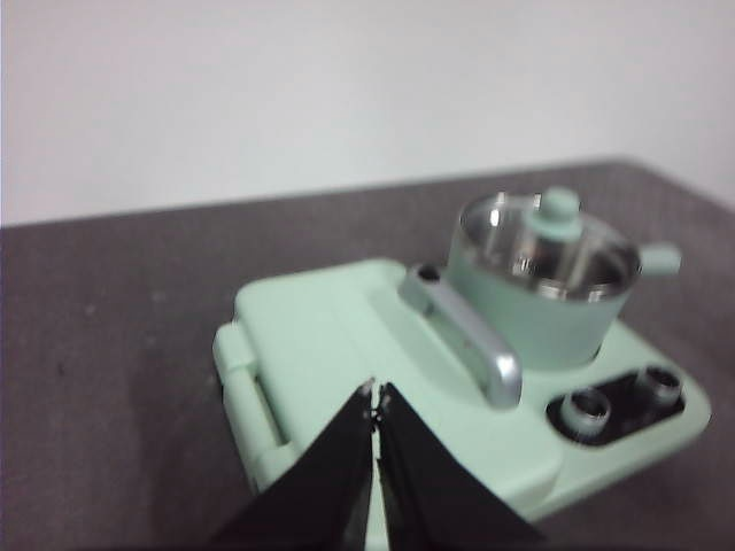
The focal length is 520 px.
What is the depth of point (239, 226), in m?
0.692
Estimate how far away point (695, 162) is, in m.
1.262
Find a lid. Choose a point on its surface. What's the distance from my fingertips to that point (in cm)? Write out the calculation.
Where the fingertips would meet: at (380, 401), depth ≈ 12.3 cm
Lid: at (536, 241), depth ≈ 44.3 cm
Ahead = object depth − fingertip depth = 44.3 − 12.3 = 32.0 cm
Right of the fingertips ≈ 13.5 cm
Down from the fingertips ≈ -5.9 cm
Total distance = √(ahead² + right² + down²) = √(32.0² + 13.5² + (-5.9)²) = 35.2 cm
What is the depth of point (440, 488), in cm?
7.8
